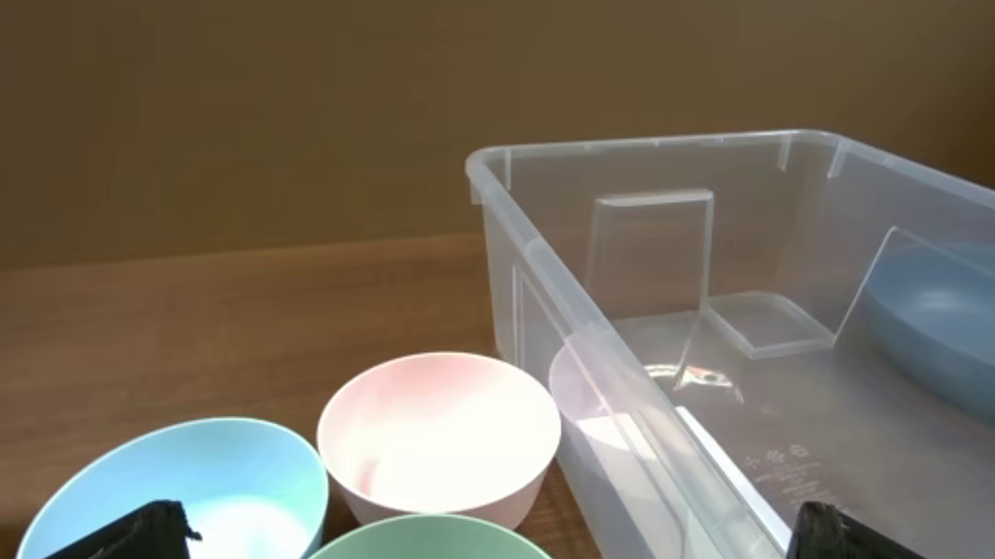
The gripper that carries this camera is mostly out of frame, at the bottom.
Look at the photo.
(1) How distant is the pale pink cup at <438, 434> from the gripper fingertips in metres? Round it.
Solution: 0.27 m.
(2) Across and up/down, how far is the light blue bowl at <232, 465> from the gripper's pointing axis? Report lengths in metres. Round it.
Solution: It's 0.13 m to the left and 0.13 m down.
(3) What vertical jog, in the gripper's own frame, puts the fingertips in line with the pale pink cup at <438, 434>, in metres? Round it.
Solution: The gripper's vertical error to the pale pink cup at <438, 434>, expressed in its own frame, is 0.15 m down.
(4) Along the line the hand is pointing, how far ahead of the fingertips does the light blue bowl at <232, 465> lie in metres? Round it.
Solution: 0.18 m forward.
